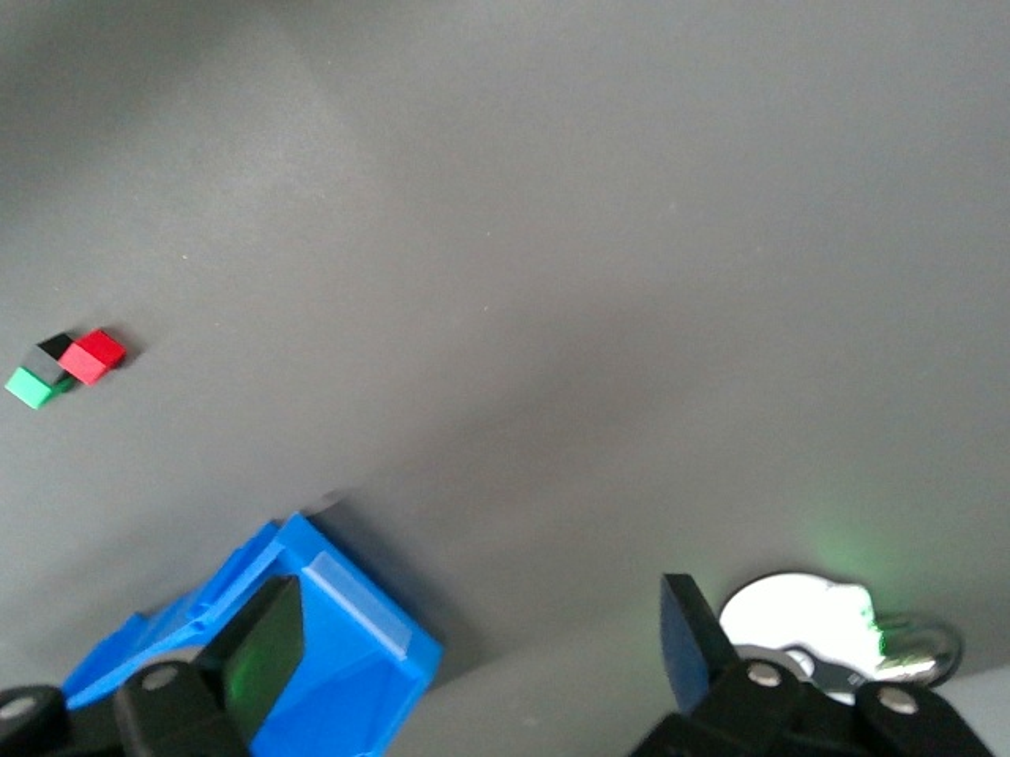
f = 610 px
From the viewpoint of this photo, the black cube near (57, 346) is 62cm away.
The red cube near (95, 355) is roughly 5cm across.
